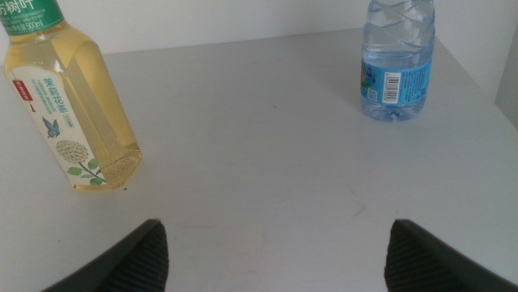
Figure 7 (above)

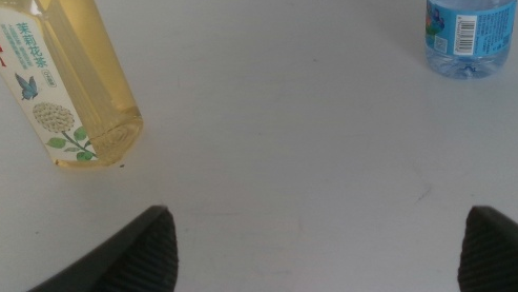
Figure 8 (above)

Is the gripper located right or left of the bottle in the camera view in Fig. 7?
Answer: right
